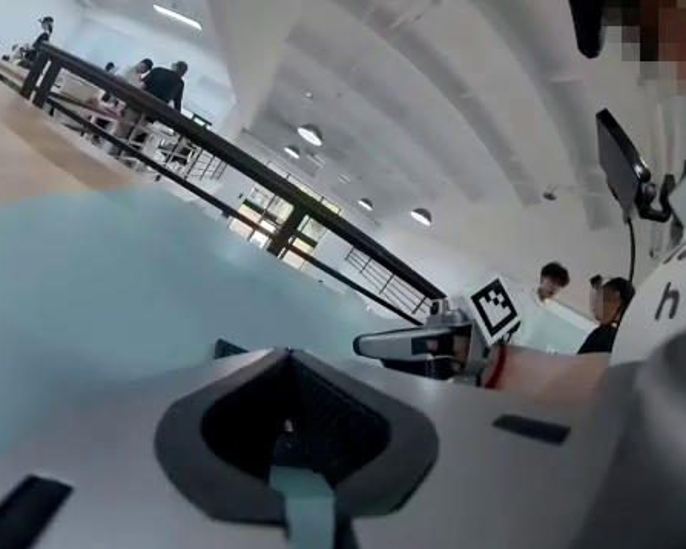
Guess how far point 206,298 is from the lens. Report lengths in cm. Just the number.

33.2

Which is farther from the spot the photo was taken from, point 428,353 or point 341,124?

point 341,124

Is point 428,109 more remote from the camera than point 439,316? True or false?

true

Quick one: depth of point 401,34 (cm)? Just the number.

216.7

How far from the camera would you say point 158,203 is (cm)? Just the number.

48.6

